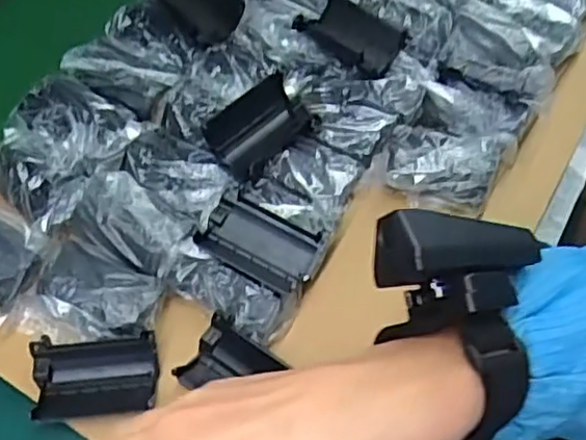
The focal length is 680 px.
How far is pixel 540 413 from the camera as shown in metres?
0.282

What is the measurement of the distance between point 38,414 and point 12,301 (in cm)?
7.1

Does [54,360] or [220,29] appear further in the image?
[220,29]

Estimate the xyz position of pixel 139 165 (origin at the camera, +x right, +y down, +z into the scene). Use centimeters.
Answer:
(-10.0, -3.5, 44.2)

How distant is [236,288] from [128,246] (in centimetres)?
7.4

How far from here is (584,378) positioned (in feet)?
0.903

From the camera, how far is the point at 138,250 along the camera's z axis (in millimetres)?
414

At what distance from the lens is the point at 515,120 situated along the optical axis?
1.504ft

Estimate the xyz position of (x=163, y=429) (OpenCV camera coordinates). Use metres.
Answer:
(-0.051, 0.083, 0.265)

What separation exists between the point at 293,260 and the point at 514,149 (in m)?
0.176

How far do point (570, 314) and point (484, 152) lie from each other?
18.6cm

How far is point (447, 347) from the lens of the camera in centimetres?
28.2

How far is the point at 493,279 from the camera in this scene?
28.1cm

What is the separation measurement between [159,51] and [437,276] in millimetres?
310

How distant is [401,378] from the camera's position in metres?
0.271

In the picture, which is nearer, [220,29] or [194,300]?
[194,300]

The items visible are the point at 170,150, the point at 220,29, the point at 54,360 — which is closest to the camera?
the point at 54,360

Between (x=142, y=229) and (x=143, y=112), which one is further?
(x=143, y=112)

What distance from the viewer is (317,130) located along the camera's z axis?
1.510 feet

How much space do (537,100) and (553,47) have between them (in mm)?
44

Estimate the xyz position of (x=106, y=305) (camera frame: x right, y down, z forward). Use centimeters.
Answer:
(-10.8, 5.0, 39.1)

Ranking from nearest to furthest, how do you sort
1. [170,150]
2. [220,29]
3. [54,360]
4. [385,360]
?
[385,360] < [54,360] < [170,150] < [220,29]

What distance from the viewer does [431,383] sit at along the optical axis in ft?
0.876
